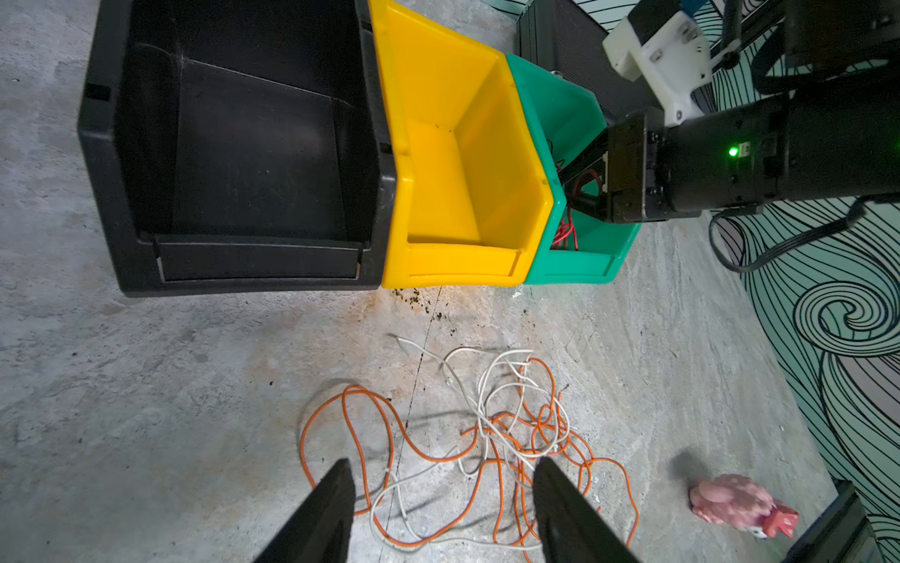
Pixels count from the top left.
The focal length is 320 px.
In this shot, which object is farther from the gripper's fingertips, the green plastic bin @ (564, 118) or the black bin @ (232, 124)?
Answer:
The green plastic bin.
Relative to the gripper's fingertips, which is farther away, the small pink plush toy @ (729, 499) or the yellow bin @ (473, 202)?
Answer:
The small pink plush toy.
